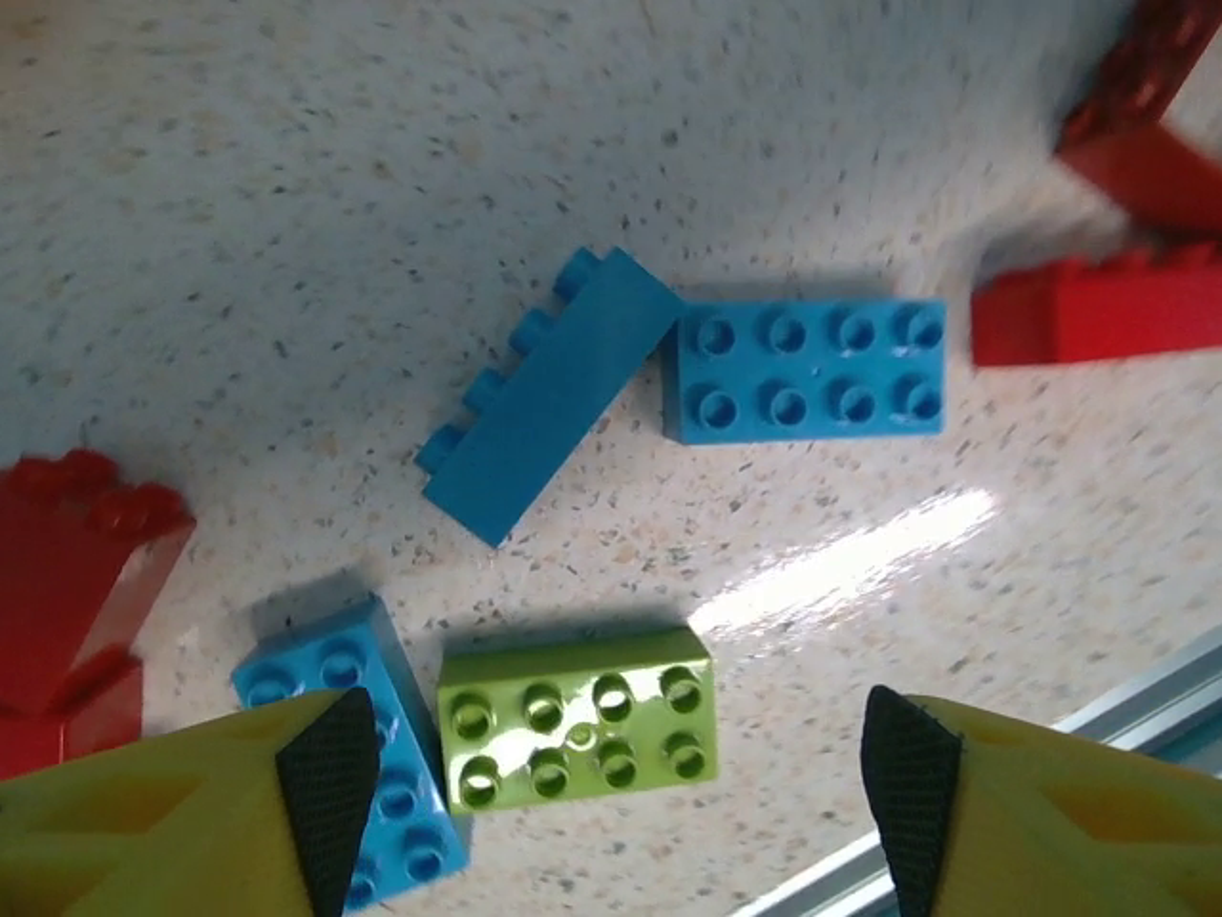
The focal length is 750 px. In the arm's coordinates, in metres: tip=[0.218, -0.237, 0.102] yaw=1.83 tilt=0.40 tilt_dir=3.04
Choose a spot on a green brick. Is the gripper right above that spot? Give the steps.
Green brick: pixel (575, 721)
Where the gripper would land: (566, 560)
Offset right in the picture: about 0.000 m
Offset up in the picture: about -0.033 m
Picture right, in the arm's axes = (cos(yaw), sin(yaw)) = (cos(1.83), sin(1.83)) = (-0.256, 0.967)
Picture up, in the arm's axes = (-sin(yaw), cos(yaw)) = (-0.967, -0.256)
Move = offset right * picture right + offset up * picture up = 0.000 * (-0.256, 0.967) + (-0.033) * (-0.967, -0.256) = (0.032, 0.008) m
New position = tip + move = (0.218, -0.237) + (0.032, 0.008) = (0.250, -0.229) m
Distance to move = sqrt(0.032^2 + 0.008^2) = 0.033 m
Lined up (within 0.02 m)? 0.033 >= 0.02, so no
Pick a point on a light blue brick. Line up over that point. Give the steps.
Light blue brick: pixel (753, 371)
Where the gripper would land: (566, 560)
Offset right in the picture: about 0.040 m
Offset up in the picture: about 0.046 m
Picture right, in the arm's axes = (cos(yaw), sin(yaw)) = (cos(1.83), sin(1.83)) = (-0.256, 0.967)
Picture up, in the arm's axes = (-sin(yaw), cos(yaw)) = (-0.967, -0.256)
Move = offset right * picture right + offset up * picture up = 0.040 * (-0.256, 0.967) + 0.046 * (-0.967, -0.256) = (-0.055, 0.027) m
New position = tip + move = (0.218, -0.237) + (-0.055, 0.027) = (0.163, -0.210) m
Distance to move = sqrt((-0.055)^2 + 0.027^2) = 0.061 m
Already lined up (within 0.02 m)? 0.061 >= 0.02, so no
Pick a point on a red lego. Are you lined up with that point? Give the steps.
Red lego: pixel (90, 545)
Where the gripper would land: (566, 560)
Offset right in the picture: about -0.094 m
Offset up in the picture: about 0.012 m
Picture right, in the arm's axes = (cos(yaw), sin(yaw)) = (cos(1.83), sin(1.83)) = (-0.256, 0.967)
Picture up, in the arm's axes = (-sin(yaw), cos(yaw)) = (-0.967, -0.256)
Move = offset right * picture right + offset up * picture up = -0.094 * (-0.256, 0.967) + 0.012 * (-0.967, -0.256) = (0.012, -0.094) m
New position = tip + move = (0.218, -0.237) + (0.012, -0.094) = (0.230, -0.331) m
Distance to move = sqrt(0.012^2 + (-0.094)^2) = 0.095 m
Lined up (within 0.02 m)? 0.095 >= 0.02, so no
